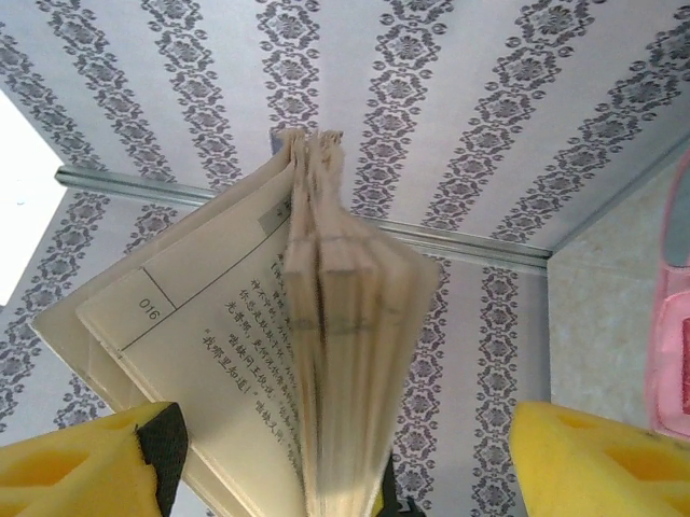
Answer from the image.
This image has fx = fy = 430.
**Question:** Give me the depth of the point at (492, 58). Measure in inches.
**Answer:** 18.2

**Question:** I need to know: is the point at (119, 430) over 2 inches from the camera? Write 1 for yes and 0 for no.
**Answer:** 1

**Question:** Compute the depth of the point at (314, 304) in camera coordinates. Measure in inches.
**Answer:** 3.3

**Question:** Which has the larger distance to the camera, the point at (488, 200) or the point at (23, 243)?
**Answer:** point at (23, 243)

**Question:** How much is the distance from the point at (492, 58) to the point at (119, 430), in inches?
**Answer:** 19.8

